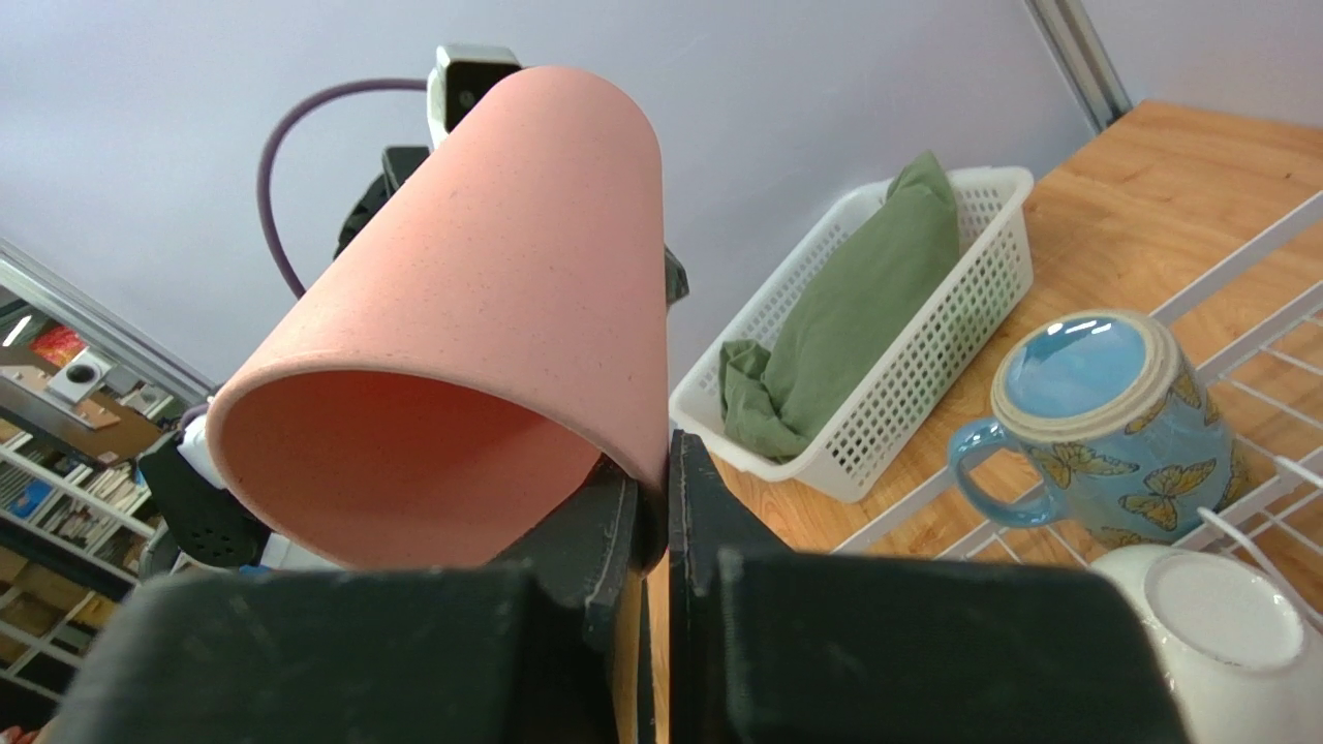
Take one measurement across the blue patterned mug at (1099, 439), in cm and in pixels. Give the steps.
Real size ≈ 13.8 cm
Edges: (982, 512), (1197, 379)
Size in pixels = sqrt((1197 - 982)^2 + (512 - 379)^2) = 253 px
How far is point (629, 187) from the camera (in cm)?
16.6
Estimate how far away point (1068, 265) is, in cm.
60.3
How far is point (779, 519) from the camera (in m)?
0.648
